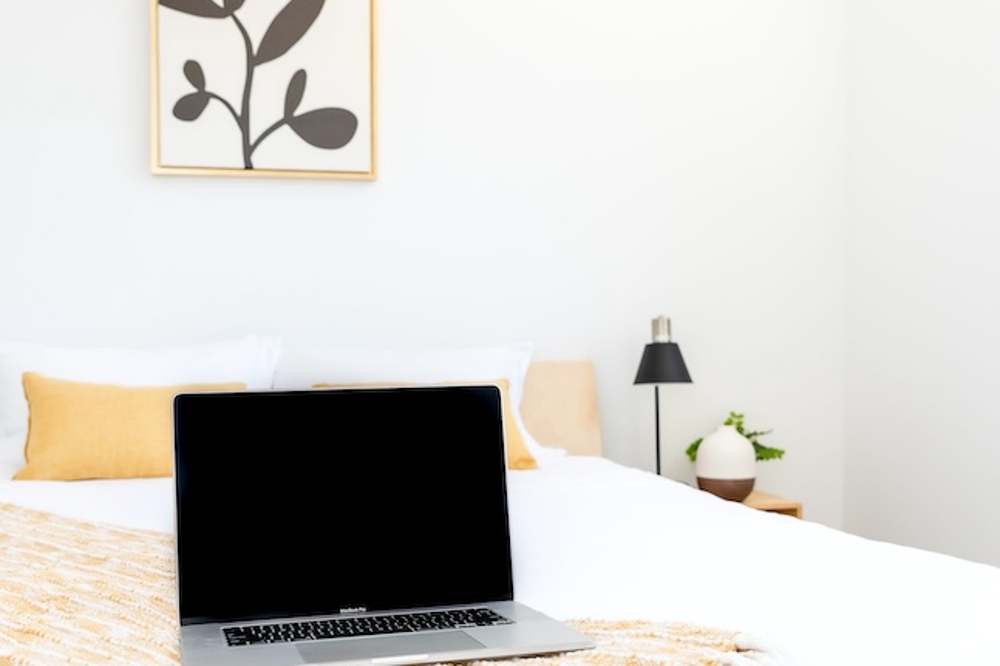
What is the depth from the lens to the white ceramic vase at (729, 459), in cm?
338.5
